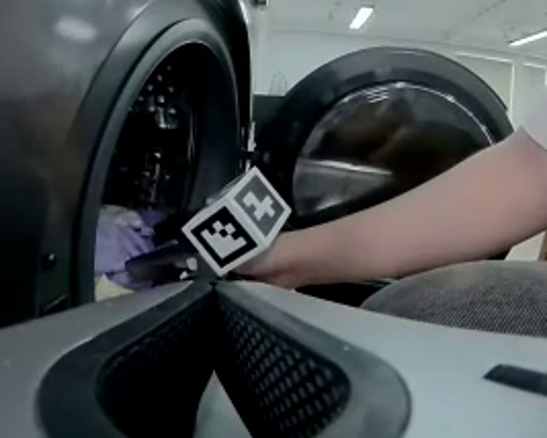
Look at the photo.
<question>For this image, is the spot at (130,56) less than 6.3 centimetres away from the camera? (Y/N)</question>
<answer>N.</answer>
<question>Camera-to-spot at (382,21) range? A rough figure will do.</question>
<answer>457 centimetres.</answer>
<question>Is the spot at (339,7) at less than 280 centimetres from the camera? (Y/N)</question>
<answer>N.</answer>
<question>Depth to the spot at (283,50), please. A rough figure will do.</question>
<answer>507 centimetres.</answer>
